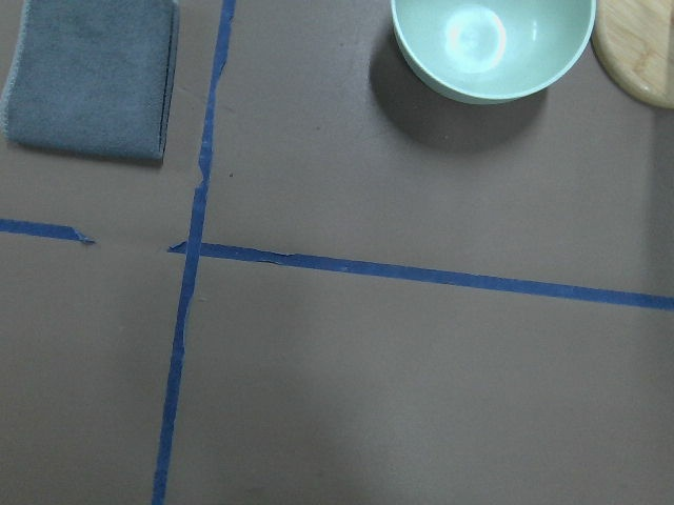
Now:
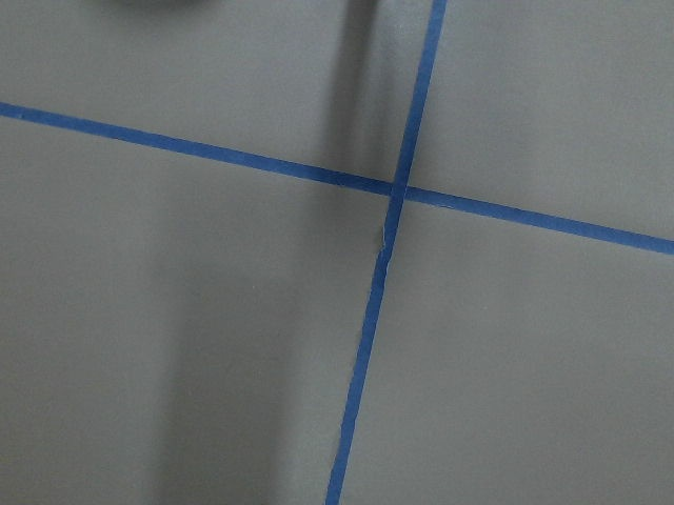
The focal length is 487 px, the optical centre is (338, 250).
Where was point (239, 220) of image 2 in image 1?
[575, 353]
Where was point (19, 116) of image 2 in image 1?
[344, 269]
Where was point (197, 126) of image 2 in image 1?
[524, 265]
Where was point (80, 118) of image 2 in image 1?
[407, 266]
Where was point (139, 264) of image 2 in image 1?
[481, 406]
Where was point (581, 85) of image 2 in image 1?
out of view
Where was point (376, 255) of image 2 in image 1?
out of view
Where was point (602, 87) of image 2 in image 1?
out of view
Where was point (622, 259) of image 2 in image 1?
out of view
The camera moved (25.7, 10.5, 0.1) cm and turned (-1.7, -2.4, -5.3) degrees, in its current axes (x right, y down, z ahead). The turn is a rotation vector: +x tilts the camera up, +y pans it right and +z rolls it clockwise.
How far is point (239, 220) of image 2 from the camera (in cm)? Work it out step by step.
Same point in image 1: (575, 353)
Lens distortion: small
Corrected for the turn = (575, 353) rotated by (1.7, 2.4, 5.3) degrees = (589, 363)
Disparity in x = 589 − 239 = 350 px
Pixels from centre = 589 − 338 = 251 px
Depth = (focal length × move right − pixels from centre × move ahead) / disparity = (487 × 25.7 − 251 × 0.1) / 350 = (12515.9 − 25.1) / 350 = 12490.8 / 350 = 35.7 cm
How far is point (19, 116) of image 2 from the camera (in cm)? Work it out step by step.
Same point in image 1: (344, 269)
Lens distortion: small
Corrected for the turn = (344, 269) rotated by (1.7, 2.4, 5.3) degrees = (363, 256)
Disparity in x = 363 − 19 = 344 px
Pixels from centre = 363 − 338 = 25 px
Depth = (focal length × move right − pixels from centre × move ahead) / disparity = (487 × 25.7 − 25 × 0.1) / 344 = (12515.9 − 2.5) / 344 = 12513.4 / 344 = 36.4 cm
